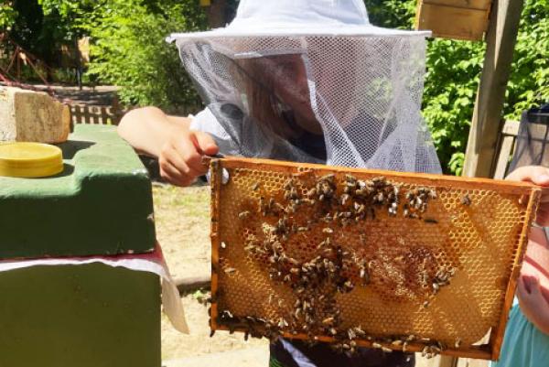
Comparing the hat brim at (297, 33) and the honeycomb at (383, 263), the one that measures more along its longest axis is the honeycomb.
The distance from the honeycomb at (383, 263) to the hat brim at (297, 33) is 13.0 in.
